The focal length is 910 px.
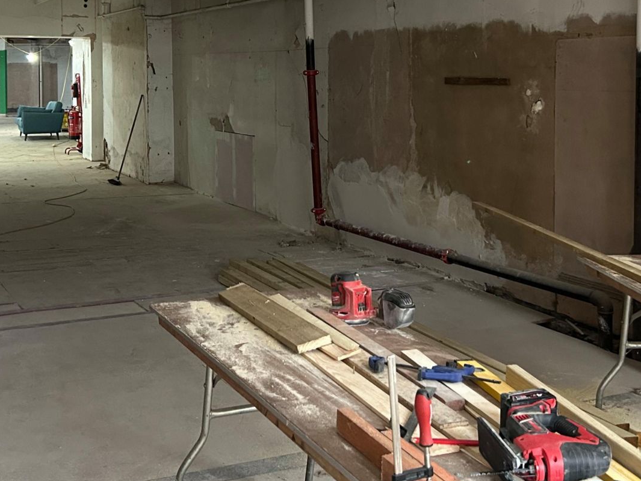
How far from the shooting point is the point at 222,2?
9.19 metres

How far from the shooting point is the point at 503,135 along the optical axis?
5746 millimetres

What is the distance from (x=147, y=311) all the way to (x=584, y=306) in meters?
2.53

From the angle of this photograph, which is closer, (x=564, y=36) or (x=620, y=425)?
(x=620, y=425)

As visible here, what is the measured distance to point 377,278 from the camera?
6444 millimetres

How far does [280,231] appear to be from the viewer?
824 centimetres

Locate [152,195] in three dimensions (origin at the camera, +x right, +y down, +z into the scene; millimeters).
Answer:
(-1938, -521, 10371)

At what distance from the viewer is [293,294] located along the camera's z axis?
3121 millimetres

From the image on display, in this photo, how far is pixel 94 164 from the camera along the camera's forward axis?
44.3ft

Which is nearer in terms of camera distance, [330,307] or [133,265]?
[330,307]

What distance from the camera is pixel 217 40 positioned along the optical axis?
957 centimetres

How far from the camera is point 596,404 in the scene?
401 cm

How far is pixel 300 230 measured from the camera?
8253 mm

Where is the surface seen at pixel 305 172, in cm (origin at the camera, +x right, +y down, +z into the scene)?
(-14, -61, 813)

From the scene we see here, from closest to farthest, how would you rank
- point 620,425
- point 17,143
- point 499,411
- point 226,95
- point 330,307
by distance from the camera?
1. point 499,411
2. point 330,307
3. point 620,425
4. point 226,95
5. point 17,143

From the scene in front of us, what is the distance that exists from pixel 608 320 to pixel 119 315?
2.74 metres

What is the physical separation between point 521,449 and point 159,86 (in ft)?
32.6

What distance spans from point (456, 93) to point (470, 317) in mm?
1585

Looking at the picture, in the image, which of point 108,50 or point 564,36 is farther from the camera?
point 108,50

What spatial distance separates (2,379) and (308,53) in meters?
4.22

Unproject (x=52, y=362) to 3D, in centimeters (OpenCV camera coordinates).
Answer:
(-135, 61, 448)

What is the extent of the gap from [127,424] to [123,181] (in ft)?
26.8

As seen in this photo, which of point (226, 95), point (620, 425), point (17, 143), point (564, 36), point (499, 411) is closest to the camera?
point (499, 411)
